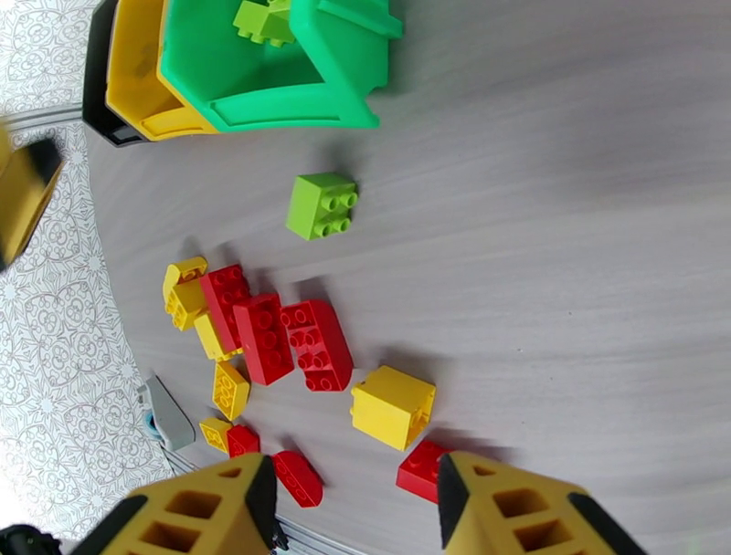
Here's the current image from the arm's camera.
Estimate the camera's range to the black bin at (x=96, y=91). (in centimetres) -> 30.5 centimetres.
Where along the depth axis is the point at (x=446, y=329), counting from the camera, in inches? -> 8.2 inches.
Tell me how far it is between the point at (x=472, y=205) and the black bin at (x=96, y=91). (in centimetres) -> 41.2 centimetres.
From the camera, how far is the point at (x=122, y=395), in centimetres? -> 64.5 centimetres.
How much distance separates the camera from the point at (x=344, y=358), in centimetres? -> 25.3 centimetres.
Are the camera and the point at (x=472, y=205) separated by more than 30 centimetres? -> No.
